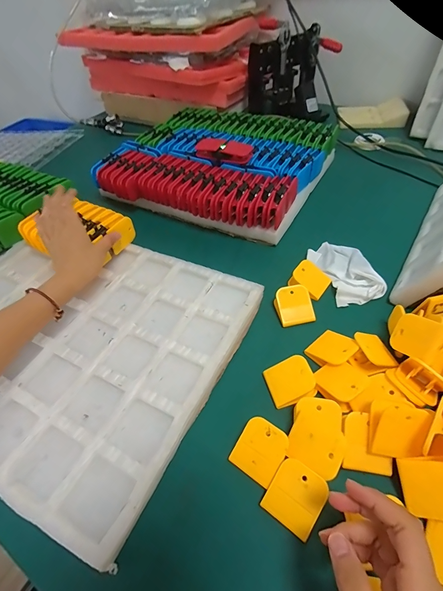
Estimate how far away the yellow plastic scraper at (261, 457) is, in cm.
31.8
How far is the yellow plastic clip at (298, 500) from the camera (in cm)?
29.0
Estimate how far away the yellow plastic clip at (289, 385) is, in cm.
36.6
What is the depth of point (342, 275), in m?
0.48
